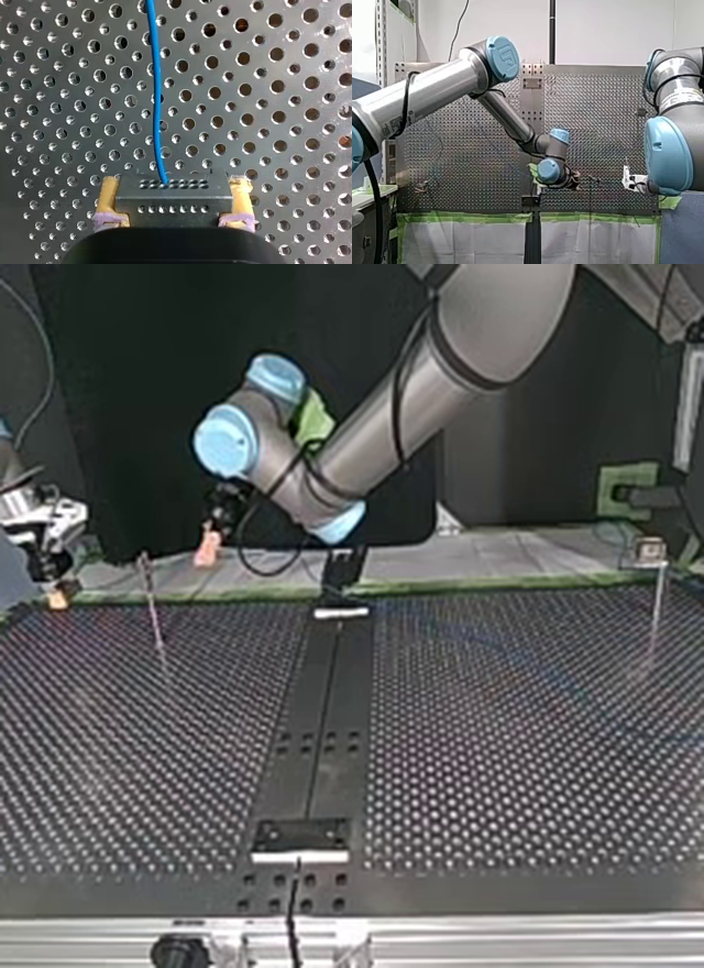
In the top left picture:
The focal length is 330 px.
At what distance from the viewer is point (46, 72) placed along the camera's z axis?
0.24 m

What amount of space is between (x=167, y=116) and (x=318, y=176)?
110mm

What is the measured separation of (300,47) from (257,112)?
47 millimetres

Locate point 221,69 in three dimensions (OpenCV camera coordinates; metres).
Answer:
(0.030, -0.041, 0.218)

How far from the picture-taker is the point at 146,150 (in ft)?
0.80

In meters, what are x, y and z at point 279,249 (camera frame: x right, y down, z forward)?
(0.076, 0.087, 0.244)

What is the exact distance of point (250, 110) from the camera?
22.2 cm

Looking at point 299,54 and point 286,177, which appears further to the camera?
point 286,177

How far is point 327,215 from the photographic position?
9.13 inches

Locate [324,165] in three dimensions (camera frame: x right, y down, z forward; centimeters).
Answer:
(9.9, 2.2, 22.2)

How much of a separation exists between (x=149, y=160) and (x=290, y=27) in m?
0.13

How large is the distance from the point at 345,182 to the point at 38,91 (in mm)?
227

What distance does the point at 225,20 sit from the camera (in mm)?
211

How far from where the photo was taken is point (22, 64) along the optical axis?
24.6 cm

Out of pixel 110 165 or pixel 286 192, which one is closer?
pixel 286 192

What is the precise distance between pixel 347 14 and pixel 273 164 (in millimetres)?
101

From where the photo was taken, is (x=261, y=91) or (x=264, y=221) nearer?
(x=261, y=91)

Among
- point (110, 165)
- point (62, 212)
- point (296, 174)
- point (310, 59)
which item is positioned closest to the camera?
point (310, 59)

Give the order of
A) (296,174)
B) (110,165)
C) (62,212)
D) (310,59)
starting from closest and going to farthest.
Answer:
(310,59) < (296,174) < (110,165) < (62,212)

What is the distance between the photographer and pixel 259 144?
22.7 cm

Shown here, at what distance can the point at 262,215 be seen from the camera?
9.44 inches

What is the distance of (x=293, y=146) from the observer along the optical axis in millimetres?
223

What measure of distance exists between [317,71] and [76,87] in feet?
0.54
